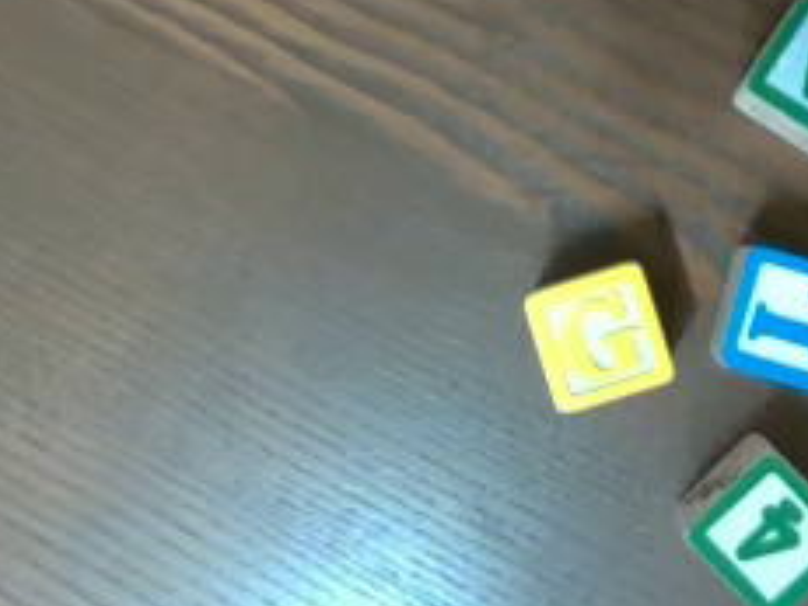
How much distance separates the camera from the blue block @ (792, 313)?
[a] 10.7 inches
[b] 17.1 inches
[a]
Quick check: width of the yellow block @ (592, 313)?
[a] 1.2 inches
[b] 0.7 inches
[a]
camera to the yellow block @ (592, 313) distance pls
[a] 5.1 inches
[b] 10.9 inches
[b]
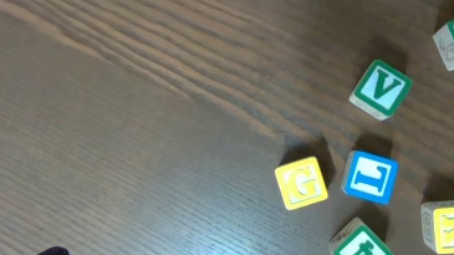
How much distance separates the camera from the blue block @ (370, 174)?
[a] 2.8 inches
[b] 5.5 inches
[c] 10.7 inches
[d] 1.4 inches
[c]
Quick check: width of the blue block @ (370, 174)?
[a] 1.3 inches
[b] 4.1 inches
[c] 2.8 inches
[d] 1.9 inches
[a]
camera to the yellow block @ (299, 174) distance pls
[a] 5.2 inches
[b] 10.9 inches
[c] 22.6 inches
[b]
